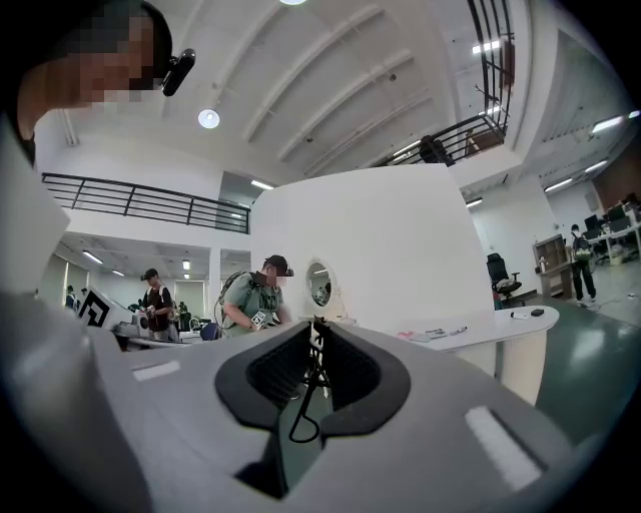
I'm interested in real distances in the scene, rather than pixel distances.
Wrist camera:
Measure how far the spot at pixel (x=400, y=280) and the spot at pixel (x=227, y=196) are from each other. Reply in plain English.

Somewhere around 4.90 metres.

Measure how far the spot at pixel (x=427, y=243) and the spot at pixel (x=186, y=243) are from each other. Reply in plain English.

Somewhere around 4.14 metres.

Measure how far the spot at pixel (x=382, y=255) and the spot at pixel (x=192, y=253) are from each other. Reply in plain English.

Somewhere around 4.34 metres.

